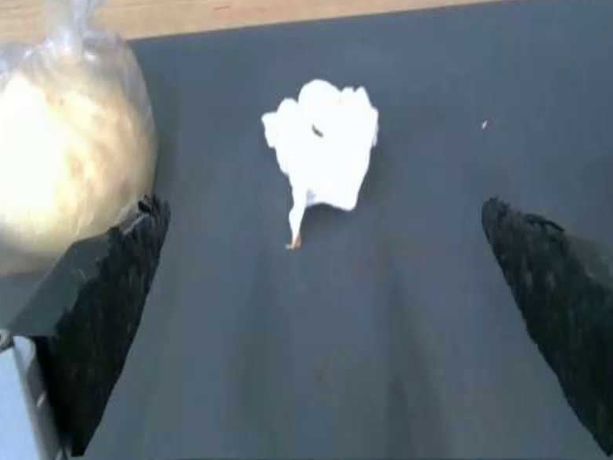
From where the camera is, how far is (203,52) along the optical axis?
0.784ft

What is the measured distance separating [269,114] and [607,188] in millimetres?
184

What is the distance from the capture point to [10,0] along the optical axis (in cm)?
26.5

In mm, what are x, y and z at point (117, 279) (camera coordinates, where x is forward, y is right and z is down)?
(89, -45, 9)

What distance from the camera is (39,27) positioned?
9.93 inches

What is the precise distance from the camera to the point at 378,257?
0.597ft

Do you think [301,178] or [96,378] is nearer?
[96,378]

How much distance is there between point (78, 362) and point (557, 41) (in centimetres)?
30.8

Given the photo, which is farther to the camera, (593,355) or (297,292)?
(297,292)

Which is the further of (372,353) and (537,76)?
(537,76)

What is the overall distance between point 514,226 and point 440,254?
0.08 m

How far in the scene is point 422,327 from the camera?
0.17 metres

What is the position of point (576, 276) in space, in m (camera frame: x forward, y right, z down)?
(0.086, 0.060, 0.008)

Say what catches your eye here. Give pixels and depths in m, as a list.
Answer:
- crumpled white tissue [323,145]: 0.182 m

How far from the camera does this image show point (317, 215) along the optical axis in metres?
0.19

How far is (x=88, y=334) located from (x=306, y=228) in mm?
119

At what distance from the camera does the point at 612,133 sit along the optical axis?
0.22 metres

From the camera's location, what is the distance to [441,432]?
15.1cm
